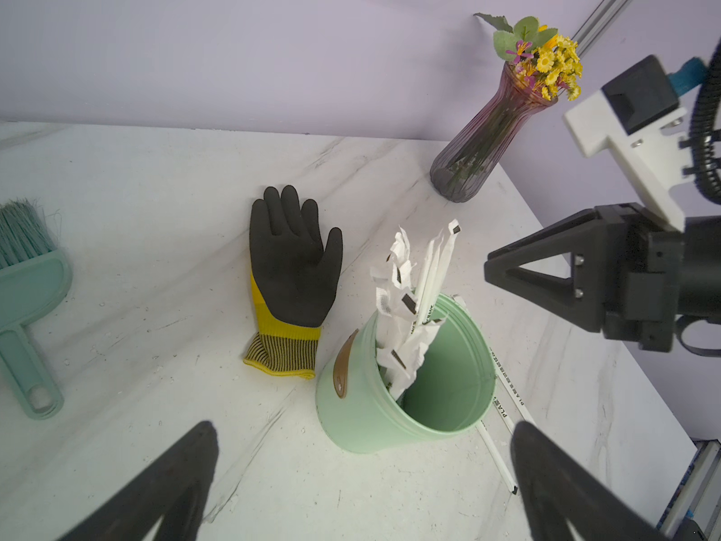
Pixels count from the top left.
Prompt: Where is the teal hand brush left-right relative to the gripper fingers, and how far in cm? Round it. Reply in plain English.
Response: Probably 32 centimeters to the left.

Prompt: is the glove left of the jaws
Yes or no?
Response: yes

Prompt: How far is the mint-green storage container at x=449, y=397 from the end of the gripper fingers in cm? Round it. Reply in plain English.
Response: approx 20 centimeters

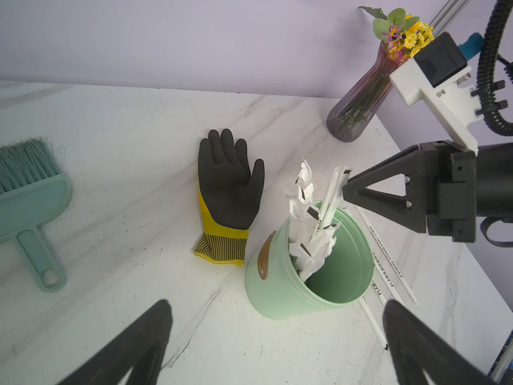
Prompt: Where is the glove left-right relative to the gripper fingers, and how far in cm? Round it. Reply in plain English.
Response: Probably 8 centimeters to the left.

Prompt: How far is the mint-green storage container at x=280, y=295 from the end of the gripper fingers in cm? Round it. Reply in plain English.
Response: approx 15 centimeters

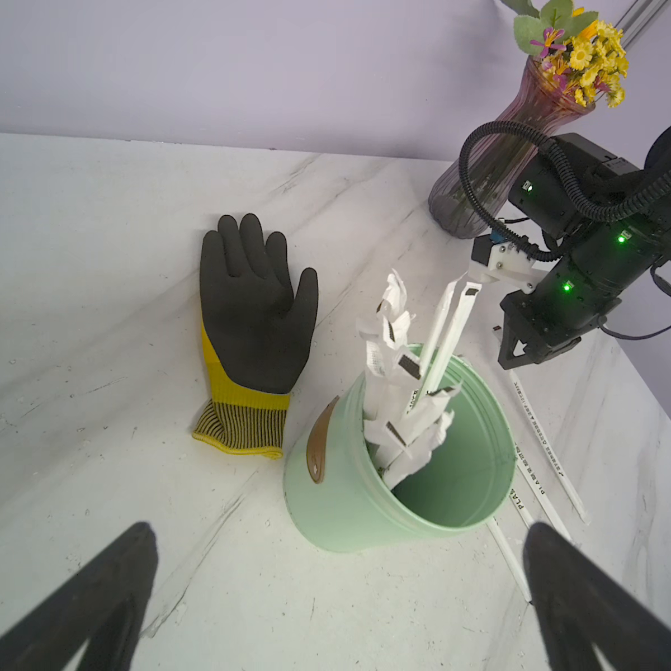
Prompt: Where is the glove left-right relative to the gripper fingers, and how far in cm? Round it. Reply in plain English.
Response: Probably 8 centimeters to the left.

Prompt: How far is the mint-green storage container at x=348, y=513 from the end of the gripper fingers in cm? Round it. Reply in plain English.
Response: approx 14 centimeters

